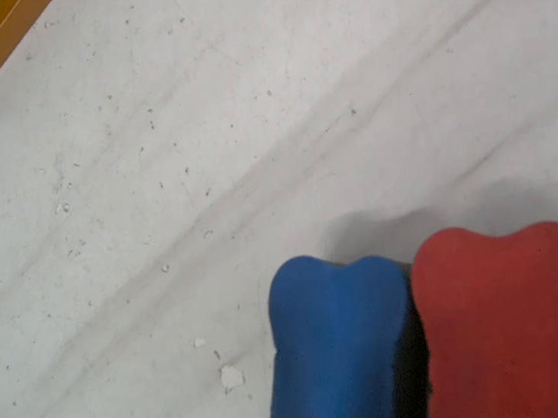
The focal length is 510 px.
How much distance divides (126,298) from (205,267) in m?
0.036

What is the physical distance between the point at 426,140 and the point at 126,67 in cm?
13.0

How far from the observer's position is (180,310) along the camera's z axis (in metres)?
0.172

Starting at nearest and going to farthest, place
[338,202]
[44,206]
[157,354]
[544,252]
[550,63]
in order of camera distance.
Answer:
[544,252] < [550,63] < [338,202] < [157,354] < [44,206]

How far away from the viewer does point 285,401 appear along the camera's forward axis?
0.112 metres

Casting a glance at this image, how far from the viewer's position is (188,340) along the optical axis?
168mm

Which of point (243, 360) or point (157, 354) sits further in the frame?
point (157, 354)

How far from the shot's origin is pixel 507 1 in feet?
0.394

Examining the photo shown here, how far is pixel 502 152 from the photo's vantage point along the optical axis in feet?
0.383

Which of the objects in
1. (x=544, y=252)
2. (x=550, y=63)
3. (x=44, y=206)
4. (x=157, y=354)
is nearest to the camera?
(x=544, y=252)

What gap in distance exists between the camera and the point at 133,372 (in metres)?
0.180

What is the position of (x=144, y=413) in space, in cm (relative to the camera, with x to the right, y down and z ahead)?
(-4.1, 6.0, 17.5)

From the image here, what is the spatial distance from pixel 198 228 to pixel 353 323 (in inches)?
3.14

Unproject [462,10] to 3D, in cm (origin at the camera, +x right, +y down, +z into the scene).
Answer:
(4.9, -5.0, 12.7)

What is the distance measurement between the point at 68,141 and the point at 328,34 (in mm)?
124

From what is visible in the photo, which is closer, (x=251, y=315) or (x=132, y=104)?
(x=251, y=315)

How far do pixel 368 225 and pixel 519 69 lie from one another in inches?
2.12

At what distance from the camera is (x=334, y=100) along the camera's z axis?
14.8cm

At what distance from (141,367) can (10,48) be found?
6.58 inches

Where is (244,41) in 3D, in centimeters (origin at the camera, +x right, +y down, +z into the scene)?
(-1.1, -5.3, 17.3)

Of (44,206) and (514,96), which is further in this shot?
(44,206)

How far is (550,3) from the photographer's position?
114 millimetres

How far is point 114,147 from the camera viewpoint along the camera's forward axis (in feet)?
0.672
